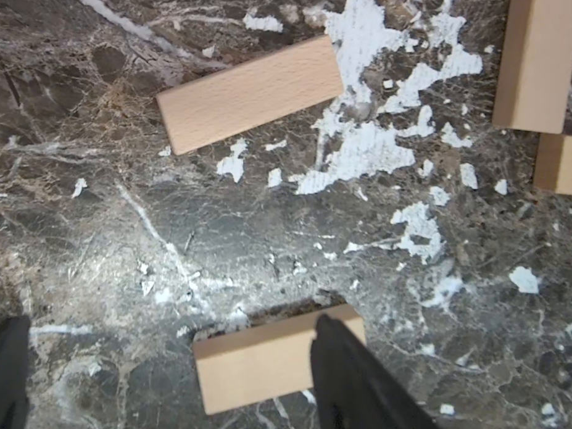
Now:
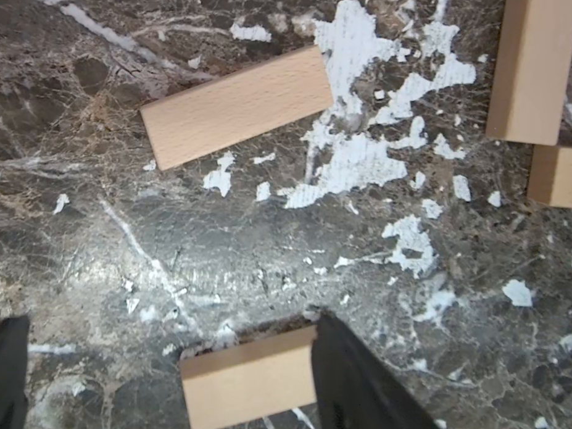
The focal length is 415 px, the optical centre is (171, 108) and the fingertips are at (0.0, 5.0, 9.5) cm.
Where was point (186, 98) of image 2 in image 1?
[201, 85]
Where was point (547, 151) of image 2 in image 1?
[553, 140]
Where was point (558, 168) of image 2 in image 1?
[563, 157]
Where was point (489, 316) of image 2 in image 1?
[496, 303]
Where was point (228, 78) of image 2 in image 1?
[241, 66]
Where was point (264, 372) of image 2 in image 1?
[274, 355]
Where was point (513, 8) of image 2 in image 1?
[518, 1]
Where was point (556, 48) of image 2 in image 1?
[561, 39]
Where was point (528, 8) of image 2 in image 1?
[533, 1]
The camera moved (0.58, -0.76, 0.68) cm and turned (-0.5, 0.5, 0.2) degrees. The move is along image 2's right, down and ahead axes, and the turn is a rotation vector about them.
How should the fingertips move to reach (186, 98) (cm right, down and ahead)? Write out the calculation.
Same point in image 1: (201, 85)
Lens distortion: small, but non-square pixels can throw off triangulation
Depth by eye ≈ 19.2 cm
Right of the camera = (x - centre x) · depth / focal length = (186 - 171) · 19.2 / 415 = 0.7 cm
Down from the camera = (y - centre y) · depth / focal length = (98 - 108) · 19.2 / 415 = -0.5 cm
Offset = (right, down, depth) - fingertips = (0.7, -0.5, 19.2) - (0.0, 5.0, 9.5) = (0.7, -5.5, 9.7) cm
Between the fingers? no
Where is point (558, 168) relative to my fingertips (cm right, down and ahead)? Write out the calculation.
Same point in image 1: (563, 157)
Lens distortion: small
Corrected for the turn = (563, 157) rotated by (0.5, -0.5, -0.2) degrees = (556, 152)
Parallax in y = 152 - 168 = -16 px
Pixels from centre = 152 - 108 = 44 px
Depth = (focal length · move down - pixels from centre · move ahead) / parallax = (415 · (-0.76) - 44 · 0.68) / (-16) = (-315.4 - 29.92) / (-16) = -345.32 / (-16) = 21.6 cm
Right of the camera = (x - centre x) · depth / focal length = (558 - 171) · 21.6 / 415 = 20.1 cm
Down from the camera = (y - centre y) · depth / focal length = (168 - 108) · 21.6 / 415 = 3.1 cm
Offset = (right, down, depth) - fingertips = (20.1, 3.1, 21.6) - (0.0, 5.0, 9.5) = (20.1, -1.9, 12.1) cm
Between the fingers? no
